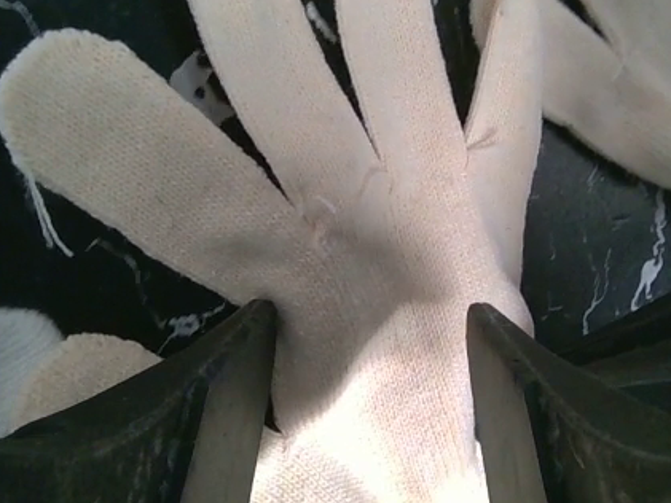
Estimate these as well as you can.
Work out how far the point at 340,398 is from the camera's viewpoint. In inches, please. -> Around 5.9 inches
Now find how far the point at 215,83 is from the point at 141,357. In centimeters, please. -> Around 6.2 centimeters
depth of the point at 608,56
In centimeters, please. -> Around 18.5 centimeters
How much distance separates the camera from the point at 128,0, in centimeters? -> Around 12.8 centimeters
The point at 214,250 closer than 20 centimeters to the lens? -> Yep
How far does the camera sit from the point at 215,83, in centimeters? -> Around 14.0 centimeters
